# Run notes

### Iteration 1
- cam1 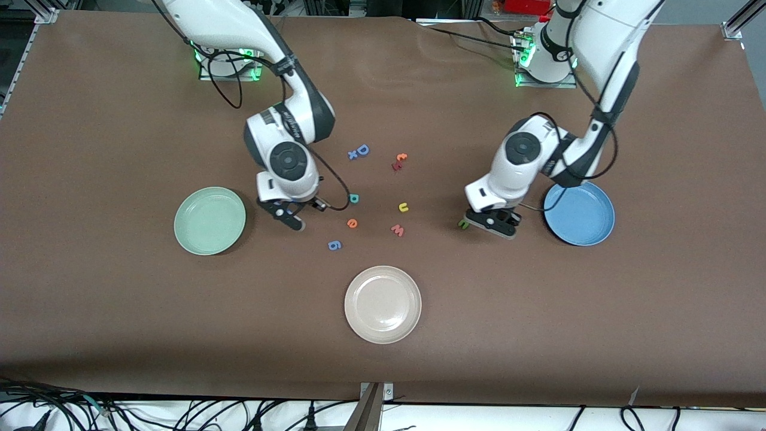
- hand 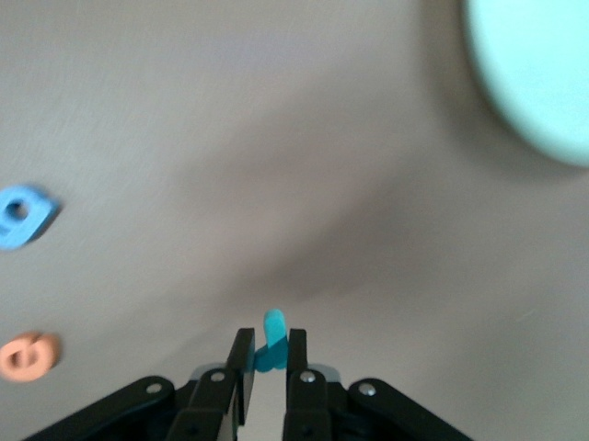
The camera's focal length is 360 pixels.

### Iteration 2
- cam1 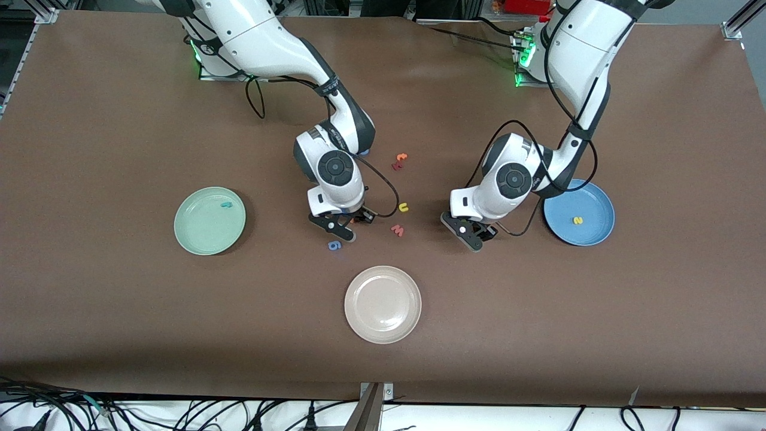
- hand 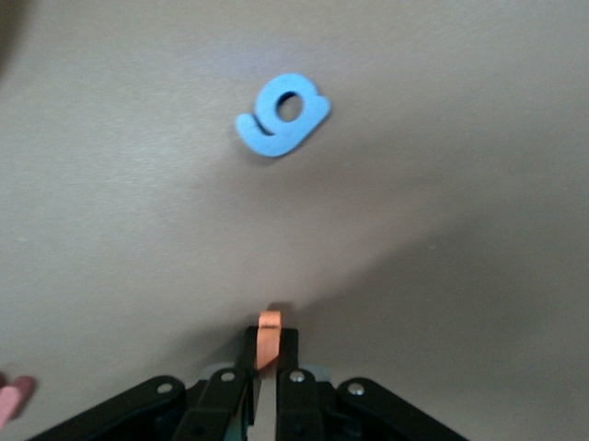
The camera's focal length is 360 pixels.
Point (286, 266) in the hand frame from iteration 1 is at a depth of 21.9 cm.
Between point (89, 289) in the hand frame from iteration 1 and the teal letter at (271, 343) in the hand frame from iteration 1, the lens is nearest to the teal letter at (271, 343) in the hand frame from iteration 1.
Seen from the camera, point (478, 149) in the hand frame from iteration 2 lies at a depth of 14.5 cm.
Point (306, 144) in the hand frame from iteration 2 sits 14.3 cm from the camera.
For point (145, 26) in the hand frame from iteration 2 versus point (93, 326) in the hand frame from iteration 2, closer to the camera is point (145, 26) in the hand frame from iteration 2.
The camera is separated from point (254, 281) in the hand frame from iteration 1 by 21.7 cm.
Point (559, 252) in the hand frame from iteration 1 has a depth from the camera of 25.3 cm.
